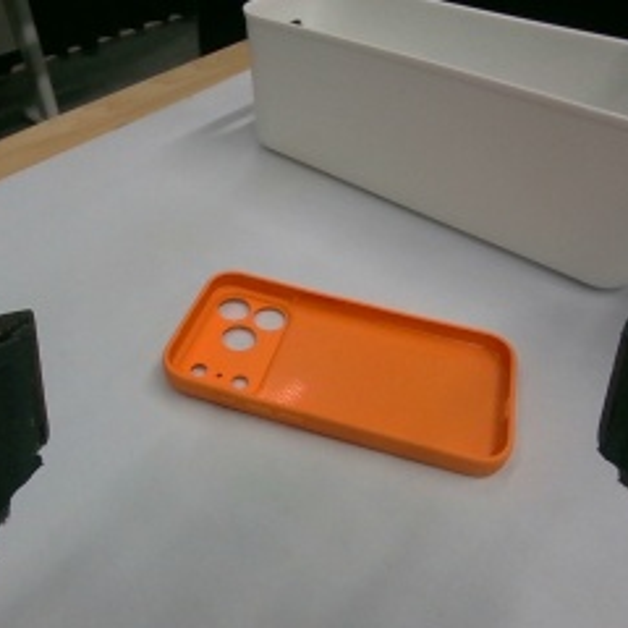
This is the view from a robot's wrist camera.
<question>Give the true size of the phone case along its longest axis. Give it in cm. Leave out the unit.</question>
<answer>15.6</answer>
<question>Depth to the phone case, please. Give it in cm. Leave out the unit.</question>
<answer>26.5</answer>
